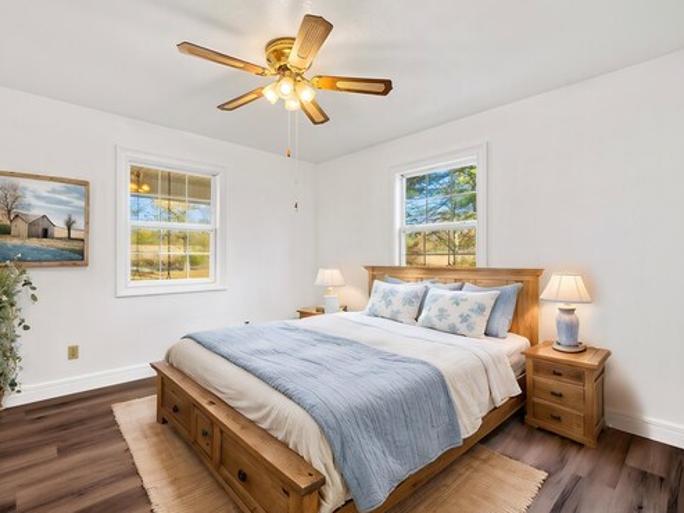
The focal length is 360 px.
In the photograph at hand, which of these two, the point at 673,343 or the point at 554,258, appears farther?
the point at 554,258

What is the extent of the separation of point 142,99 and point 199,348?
2166 millimetres

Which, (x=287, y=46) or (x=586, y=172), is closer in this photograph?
(x=287, y=46)

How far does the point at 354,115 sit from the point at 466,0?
1.59 m

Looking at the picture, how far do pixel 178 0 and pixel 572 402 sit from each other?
3.35 metres

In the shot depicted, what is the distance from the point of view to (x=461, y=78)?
8.73ft

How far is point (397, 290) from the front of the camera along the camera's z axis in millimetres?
3377

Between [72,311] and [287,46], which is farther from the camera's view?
[72,311]

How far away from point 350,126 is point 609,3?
2181mm

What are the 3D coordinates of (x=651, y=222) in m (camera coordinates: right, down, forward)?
(2.08, -0.23, 2.44)

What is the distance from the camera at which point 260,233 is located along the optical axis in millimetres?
4430

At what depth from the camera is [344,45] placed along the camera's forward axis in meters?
2.18

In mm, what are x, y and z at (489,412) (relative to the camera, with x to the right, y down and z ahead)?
(957, 1017, 2350)

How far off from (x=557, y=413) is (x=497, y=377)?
550 millimetres

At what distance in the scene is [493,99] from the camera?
302 cm

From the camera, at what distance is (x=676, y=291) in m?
2.36

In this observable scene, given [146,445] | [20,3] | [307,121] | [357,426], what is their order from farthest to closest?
[307,121], [146,445], [20,3], [357,426]

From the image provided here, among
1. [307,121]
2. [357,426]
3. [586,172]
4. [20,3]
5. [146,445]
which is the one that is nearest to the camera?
[357,426]

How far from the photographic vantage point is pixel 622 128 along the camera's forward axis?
256cm

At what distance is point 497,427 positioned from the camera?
2.57m

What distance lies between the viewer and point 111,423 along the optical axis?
8.44 ft

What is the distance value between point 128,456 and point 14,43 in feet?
8.85

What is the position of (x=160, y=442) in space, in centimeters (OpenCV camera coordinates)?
(-120, 123, 232)
